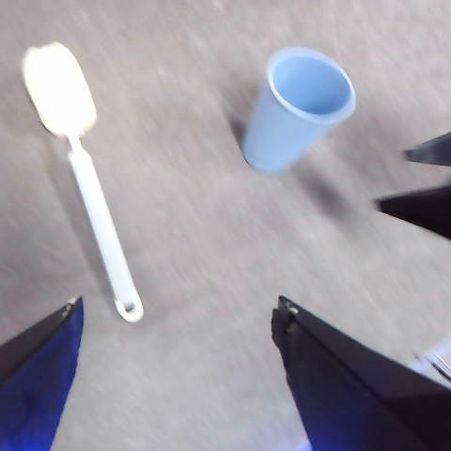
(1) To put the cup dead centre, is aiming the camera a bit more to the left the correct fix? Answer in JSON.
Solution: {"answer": "no"}
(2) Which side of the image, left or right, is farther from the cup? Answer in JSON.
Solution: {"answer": "left"}
